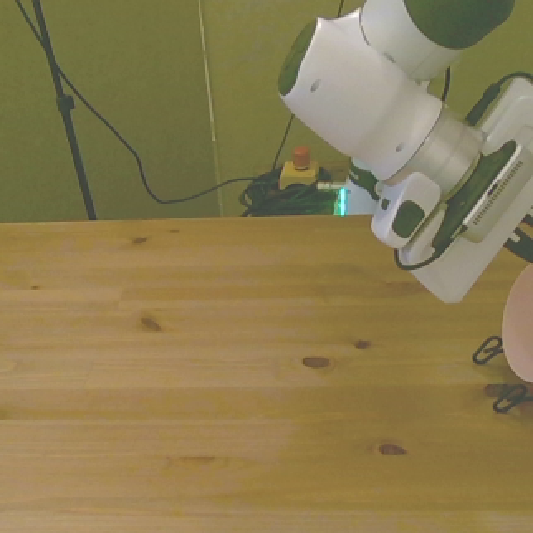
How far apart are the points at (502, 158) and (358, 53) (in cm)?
15.8
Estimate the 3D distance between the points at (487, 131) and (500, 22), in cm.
9.1
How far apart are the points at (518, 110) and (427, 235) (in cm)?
13.3
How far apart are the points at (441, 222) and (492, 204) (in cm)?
5.1
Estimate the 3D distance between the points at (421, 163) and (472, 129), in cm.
5.9
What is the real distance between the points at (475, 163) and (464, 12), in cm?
12.5
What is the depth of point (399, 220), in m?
0.563
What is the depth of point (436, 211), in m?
0.570
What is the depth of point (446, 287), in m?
0.592
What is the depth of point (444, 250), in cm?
58.9
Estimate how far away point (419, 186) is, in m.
0.551
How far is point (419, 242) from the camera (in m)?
0.574
